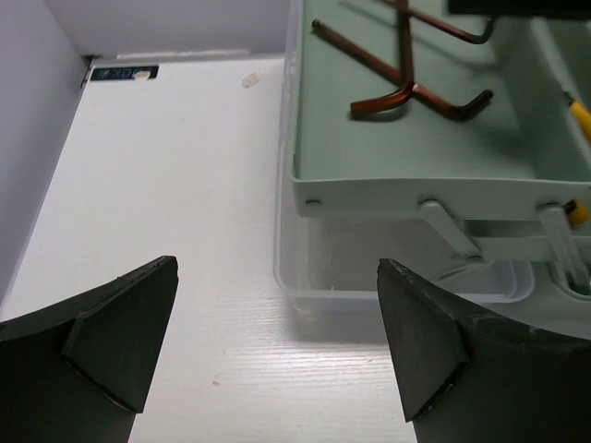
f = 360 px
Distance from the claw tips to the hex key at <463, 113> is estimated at 20.2cm.
